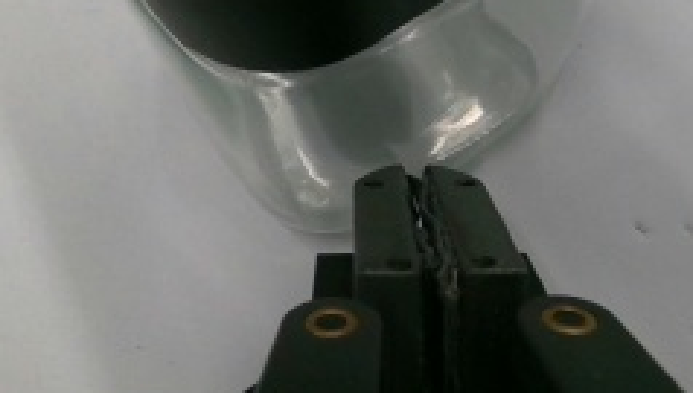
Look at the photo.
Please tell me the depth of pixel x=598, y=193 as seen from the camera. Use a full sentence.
In this image, the depth of pixel x=598, y=193 is roughly 13.3 cm.
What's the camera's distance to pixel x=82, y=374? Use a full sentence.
Looking through the camera, pixel x=82, y=374 is about 12.6 cm away.
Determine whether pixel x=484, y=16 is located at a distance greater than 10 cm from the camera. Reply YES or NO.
YES
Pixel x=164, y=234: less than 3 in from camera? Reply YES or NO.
NO
